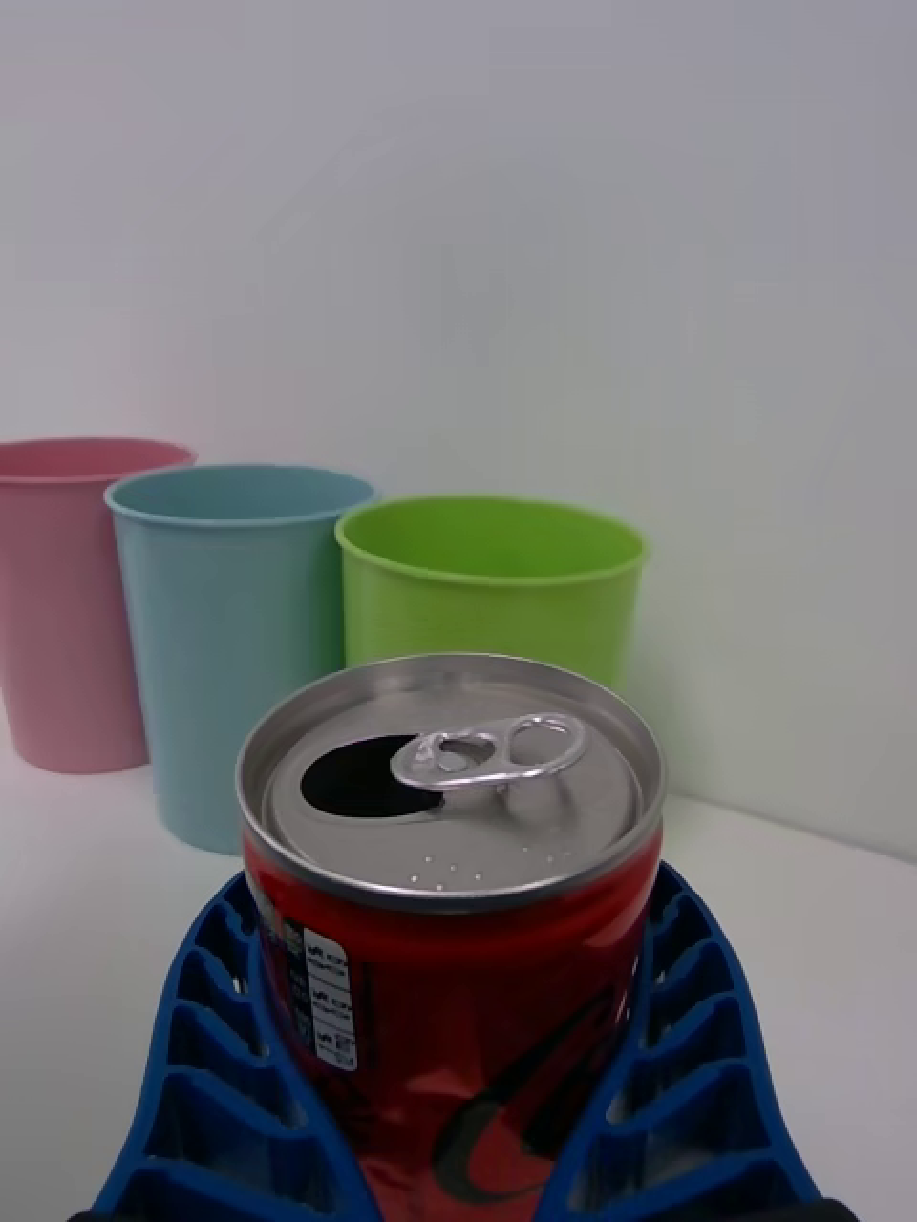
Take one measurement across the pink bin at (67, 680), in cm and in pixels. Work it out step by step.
Actual size: about 27.0 cm
Opposite edges: (97, 438), (97, 770)
Size in the image = 770 - 438 = 332 px
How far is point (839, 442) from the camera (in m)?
0.446
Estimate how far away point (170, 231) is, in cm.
62.2
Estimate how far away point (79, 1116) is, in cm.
31.9
